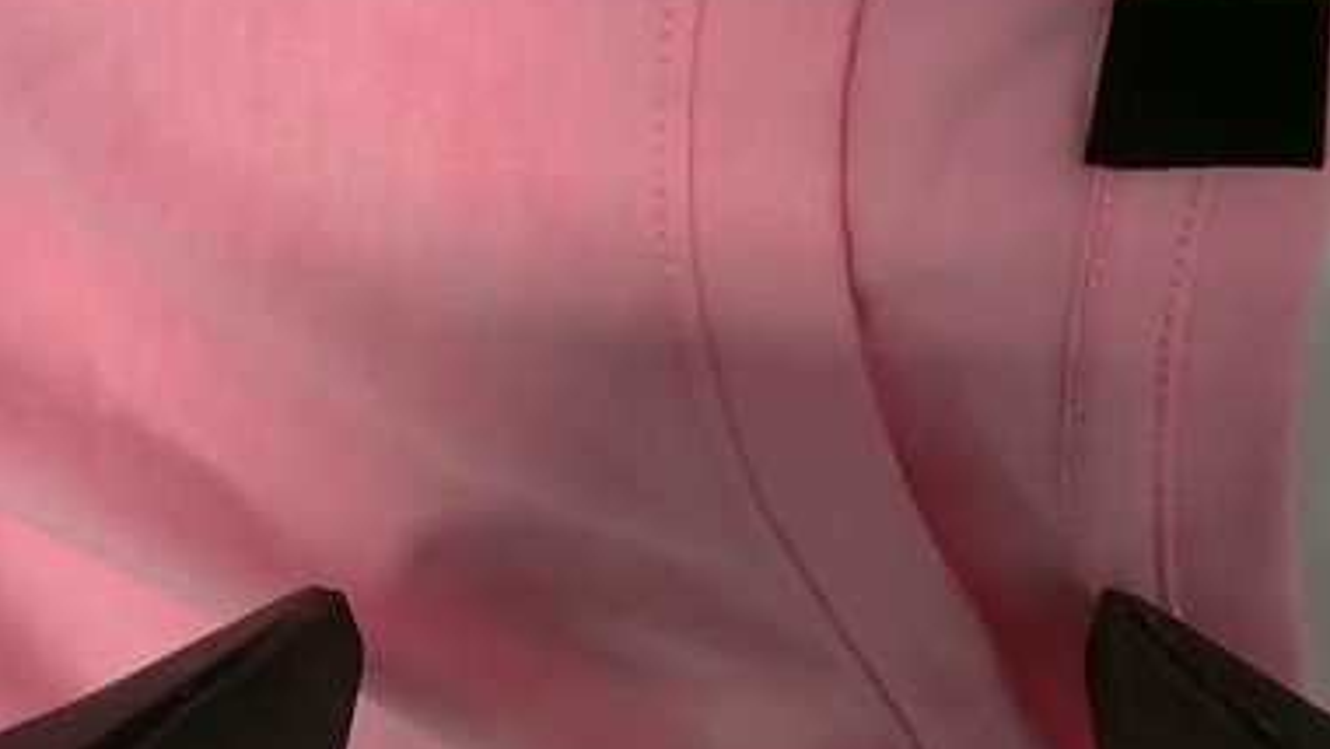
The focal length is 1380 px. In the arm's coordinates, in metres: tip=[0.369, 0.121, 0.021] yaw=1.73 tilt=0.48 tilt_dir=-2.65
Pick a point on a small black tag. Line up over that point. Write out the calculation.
Small black tag: at (1212, 75)
Spot straight below the gripper: (733, 595)
Error right in the image: about 0.044 m
Error up in the image: about 0.059 m
Image right, in the arm's axes = (cos(yaw), sin(yaw)) = (cos(1.73), sin(1.73)) = (-0.159, 0.987)
Image up, in the arm's axes = (-sin(yaw), cos(yaw)) = (-0.987, -0.159)
Move = error right * image right + error up * image up = 0.044 * (-0.159, 0.987) + 0.059 * (-0.987, -0.159) = (-0.065, 0.034) m
Goal = tip + move = (0.369, 0.121) + (-0.065, 0.034) = (0.304, 0.155) m
Length of the move = sqrt((-0.065)^2 + 0.034^2) = 0.073 m
Lined up already (within 0.02 m)? 0.073 >= 0.02, so no
